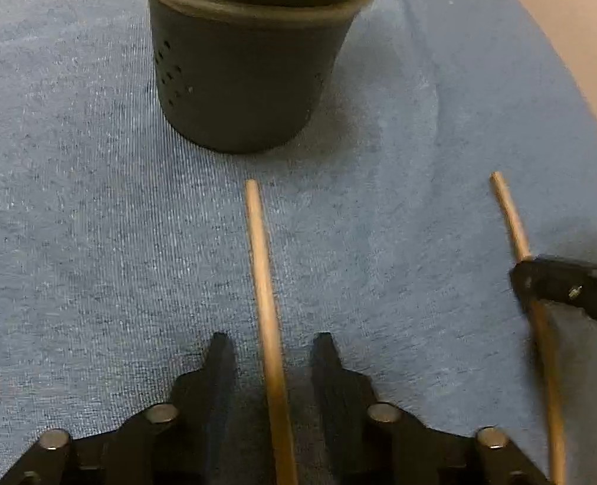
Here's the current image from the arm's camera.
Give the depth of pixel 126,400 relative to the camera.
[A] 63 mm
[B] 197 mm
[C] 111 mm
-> [C]
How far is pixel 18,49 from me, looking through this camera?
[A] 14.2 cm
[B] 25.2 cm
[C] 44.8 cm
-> [A]
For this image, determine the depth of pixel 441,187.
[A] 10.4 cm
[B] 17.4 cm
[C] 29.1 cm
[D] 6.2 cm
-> [B]
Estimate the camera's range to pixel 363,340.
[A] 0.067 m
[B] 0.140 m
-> [B]
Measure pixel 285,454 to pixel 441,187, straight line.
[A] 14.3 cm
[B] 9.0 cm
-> [A]
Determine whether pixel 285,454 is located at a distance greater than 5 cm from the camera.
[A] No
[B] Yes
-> [B]
